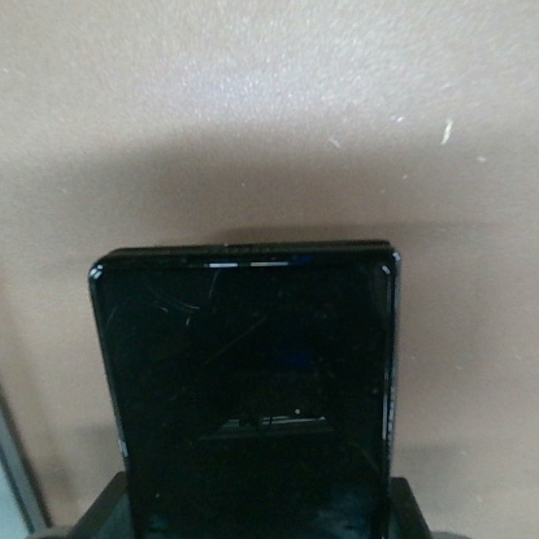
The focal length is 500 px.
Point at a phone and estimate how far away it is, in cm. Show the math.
Location: (248, 355)
Opposite edges: (120, 431), (391, 431)
Size in the image = 391 - 120 = 271 px
Actual size ~ 6.8 cm
Depth = focal length * actual size / size in the image = 500 * 6.8 / 271 = 12.5 cm
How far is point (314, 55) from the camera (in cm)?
12.6
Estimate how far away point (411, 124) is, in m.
0.13
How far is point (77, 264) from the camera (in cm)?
14.5
